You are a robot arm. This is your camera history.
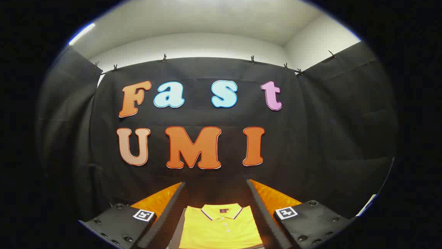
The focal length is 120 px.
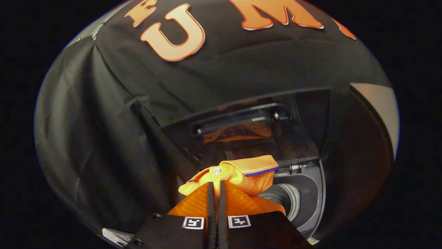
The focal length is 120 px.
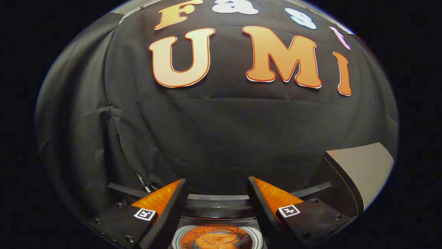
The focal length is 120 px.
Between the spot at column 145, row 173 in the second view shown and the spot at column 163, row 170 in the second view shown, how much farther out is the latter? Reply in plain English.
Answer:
Just about 11.5 centimeters.
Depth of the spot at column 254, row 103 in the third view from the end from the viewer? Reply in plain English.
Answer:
I'd estimate 92.8 centimeters.
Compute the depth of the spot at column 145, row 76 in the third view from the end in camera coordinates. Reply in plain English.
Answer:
87.2 centimeters from the camera.
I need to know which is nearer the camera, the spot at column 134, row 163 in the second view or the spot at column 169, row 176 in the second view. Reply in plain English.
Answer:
The spot at column 134, row 163 in the second view is closer to the camera.
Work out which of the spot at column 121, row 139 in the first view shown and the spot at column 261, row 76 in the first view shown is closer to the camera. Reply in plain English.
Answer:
The spot at column 121, row 139 in the first view shown is closer to the camera.
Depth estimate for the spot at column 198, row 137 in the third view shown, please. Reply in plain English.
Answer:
Close to 60.4 centimeters.
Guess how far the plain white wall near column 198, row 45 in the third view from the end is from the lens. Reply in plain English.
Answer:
About 113.4 centimeters from the camera.
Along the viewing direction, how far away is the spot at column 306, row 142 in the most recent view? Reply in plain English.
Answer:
The camera is 54.8 centimeters from the spot at column 306, row 142 in the most recent view.
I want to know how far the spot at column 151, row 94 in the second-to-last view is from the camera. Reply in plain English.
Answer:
About 65.8 centimeters from the camera.
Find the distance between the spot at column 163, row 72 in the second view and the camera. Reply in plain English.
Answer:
Estimated at 58.7 centimeters.
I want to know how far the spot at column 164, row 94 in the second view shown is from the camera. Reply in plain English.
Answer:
The camera is 69.3 centimeters from the spot at column 164, row 94 in the second view shown.
